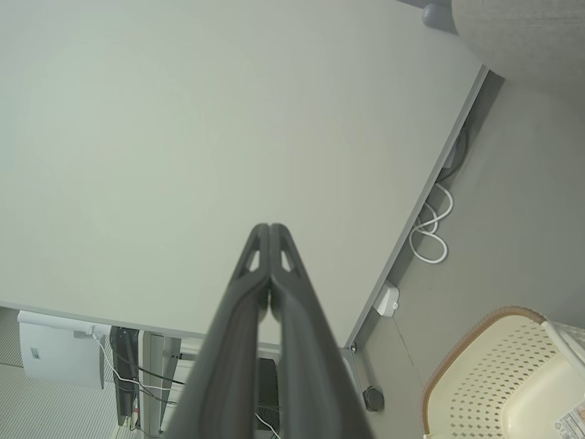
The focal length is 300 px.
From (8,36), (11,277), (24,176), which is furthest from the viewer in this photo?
(11,277)

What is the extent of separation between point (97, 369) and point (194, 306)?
0.56 metres

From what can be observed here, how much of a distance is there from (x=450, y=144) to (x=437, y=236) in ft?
0.77

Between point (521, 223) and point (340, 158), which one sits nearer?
point (521, 223)

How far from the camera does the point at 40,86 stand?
0.55m

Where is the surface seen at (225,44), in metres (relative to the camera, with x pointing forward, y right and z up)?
(0.563, -0.131, 0.339)

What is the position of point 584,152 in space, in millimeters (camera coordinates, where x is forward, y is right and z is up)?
(485, 468, 107)

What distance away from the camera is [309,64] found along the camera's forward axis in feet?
1.96

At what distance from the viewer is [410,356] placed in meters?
0.81

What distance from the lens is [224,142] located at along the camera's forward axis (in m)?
0.65

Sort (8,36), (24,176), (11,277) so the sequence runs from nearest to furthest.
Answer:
(8,36) < (24,176) < (11,277)

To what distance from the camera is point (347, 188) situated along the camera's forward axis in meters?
0.74

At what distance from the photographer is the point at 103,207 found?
2.288 feet

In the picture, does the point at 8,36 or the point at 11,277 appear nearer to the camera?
the point at 8,36

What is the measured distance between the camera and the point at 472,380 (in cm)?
49.7

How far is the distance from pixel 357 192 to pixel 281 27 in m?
0.39

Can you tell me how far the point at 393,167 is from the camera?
0.72 m

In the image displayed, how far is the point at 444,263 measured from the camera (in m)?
0.75

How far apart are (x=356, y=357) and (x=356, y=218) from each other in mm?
599

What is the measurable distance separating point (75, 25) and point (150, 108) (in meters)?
0.19

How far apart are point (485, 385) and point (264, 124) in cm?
62.9

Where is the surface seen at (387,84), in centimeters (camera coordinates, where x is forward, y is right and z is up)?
(62.9, 19.8, 28.2)

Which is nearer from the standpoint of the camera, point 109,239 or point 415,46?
point 415,46
